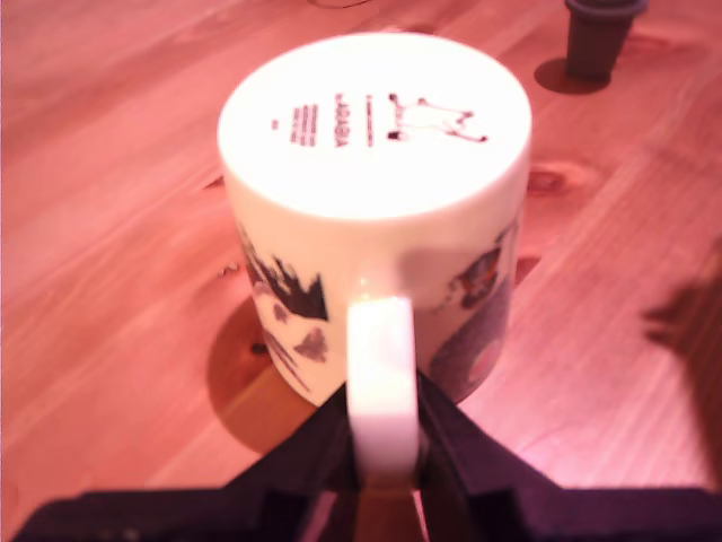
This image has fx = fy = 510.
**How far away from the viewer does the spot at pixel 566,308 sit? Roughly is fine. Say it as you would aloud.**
seventeen centimetres

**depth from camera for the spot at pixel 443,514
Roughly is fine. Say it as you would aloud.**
nine centimetres

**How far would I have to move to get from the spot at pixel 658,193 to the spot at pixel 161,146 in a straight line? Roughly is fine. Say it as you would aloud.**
twenty-two centimetres

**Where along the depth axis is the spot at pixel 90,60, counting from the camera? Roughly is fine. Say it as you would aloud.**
thirty centimetres

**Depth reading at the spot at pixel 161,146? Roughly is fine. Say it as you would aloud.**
twenty-five centimetres

